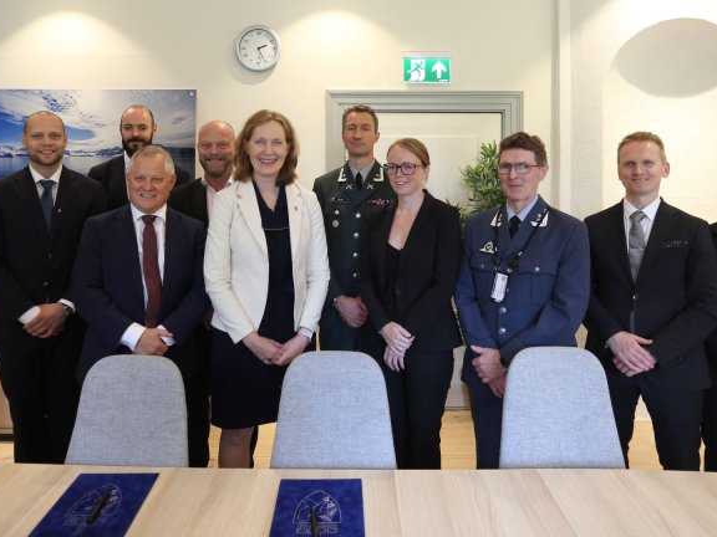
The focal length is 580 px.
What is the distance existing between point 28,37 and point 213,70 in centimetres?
139

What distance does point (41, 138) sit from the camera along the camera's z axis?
9.12ft

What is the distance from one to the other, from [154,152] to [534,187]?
1585mm

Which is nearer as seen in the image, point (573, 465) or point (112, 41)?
point (573, 465)

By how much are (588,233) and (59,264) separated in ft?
7.67

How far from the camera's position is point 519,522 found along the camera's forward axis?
1.24 meters

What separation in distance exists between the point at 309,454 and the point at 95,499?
58 cm

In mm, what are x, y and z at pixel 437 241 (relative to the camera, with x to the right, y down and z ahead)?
(335, -113, 2431)

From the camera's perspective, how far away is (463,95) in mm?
4313

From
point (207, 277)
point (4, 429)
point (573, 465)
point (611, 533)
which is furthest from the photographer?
point (4, 429)

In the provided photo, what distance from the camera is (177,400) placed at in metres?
1.81

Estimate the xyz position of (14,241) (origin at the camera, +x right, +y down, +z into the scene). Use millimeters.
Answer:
(-1533, -120, 2720)

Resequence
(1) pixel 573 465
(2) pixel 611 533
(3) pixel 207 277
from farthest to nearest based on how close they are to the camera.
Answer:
(3) pixel 207 277, (1) pixel 573 465, (2) pixel 611 533

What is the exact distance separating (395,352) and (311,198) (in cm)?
78

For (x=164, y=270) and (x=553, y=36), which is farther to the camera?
(x=553, y=36)

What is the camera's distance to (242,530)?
4.14 feet

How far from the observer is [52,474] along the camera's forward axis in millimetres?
1548

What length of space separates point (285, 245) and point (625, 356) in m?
1.46

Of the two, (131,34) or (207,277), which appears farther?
(131,34)

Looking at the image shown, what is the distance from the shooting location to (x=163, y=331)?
242 cm

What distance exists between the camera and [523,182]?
7.43 ft

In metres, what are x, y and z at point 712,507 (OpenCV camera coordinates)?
(0.81, 0.55, 1.28)

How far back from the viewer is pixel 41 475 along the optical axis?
60.5 inches
